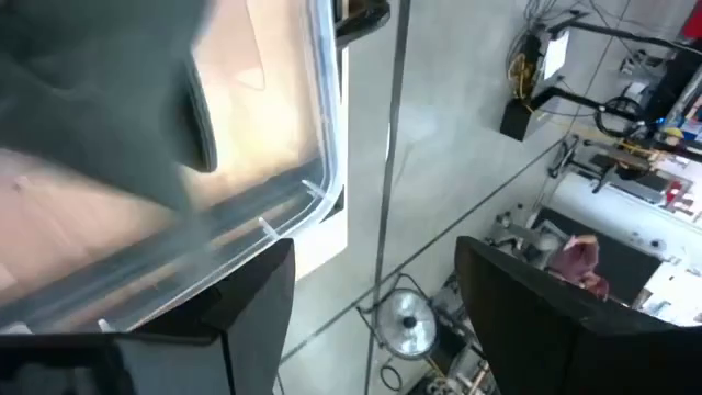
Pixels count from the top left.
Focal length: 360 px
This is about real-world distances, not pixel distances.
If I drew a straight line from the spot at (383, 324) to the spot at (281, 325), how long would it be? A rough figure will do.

My estimate is 309 cm.

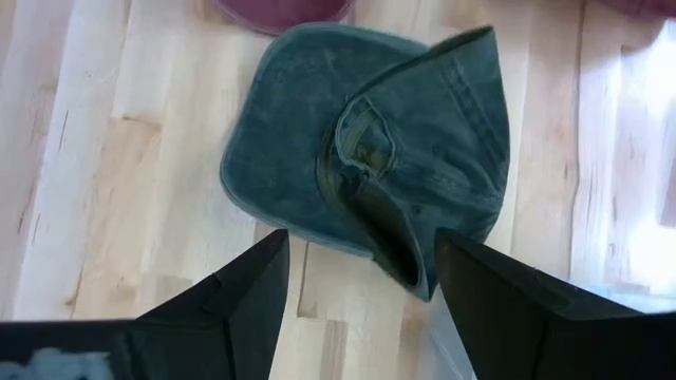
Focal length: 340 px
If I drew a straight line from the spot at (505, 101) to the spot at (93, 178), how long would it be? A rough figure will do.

My estimate is 34 cm.

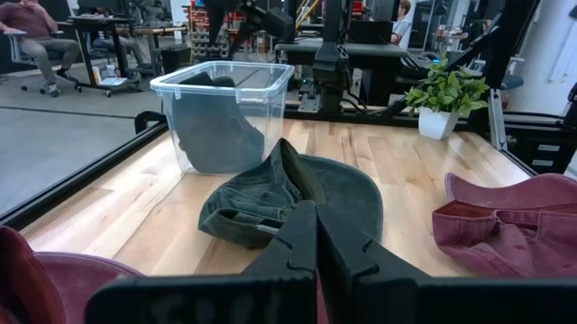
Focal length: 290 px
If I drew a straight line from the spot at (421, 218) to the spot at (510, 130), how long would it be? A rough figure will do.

My estimate is 53 cm.

